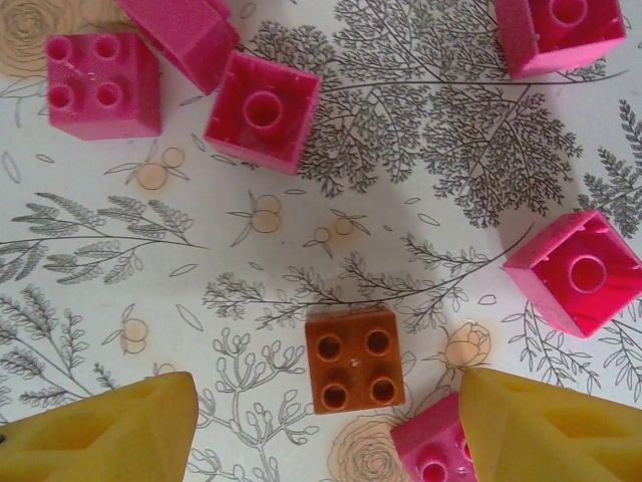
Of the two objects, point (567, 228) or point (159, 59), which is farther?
point (159, 59)

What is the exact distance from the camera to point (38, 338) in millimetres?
151

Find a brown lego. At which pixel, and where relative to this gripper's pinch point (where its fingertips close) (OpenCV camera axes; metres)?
(354, 359), offset (0.009, 0.005, 0.039)

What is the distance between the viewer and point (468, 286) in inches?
6.00

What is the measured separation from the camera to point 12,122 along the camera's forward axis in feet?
0.50

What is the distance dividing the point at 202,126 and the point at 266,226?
4.7cm

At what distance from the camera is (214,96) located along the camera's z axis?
0.15 meters

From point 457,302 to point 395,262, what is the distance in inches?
1.14

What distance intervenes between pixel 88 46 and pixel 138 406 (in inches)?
4.86

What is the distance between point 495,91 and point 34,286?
19.7 cm

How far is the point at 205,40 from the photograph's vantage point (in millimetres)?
125

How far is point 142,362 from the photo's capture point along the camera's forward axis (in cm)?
15.1

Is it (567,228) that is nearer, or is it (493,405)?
(493,405)

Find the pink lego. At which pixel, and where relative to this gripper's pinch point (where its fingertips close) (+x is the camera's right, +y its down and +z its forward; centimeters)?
[431, 457], offset (3.5, 3.7, 3.7)

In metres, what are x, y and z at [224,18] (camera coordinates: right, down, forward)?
(-0.033, -0.073, 0.127)

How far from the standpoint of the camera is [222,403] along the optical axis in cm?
15.1

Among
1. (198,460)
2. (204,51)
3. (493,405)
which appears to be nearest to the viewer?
(493,405)

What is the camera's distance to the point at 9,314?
0.15m

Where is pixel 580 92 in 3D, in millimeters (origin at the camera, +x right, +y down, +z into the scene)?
(102, -59, 155)
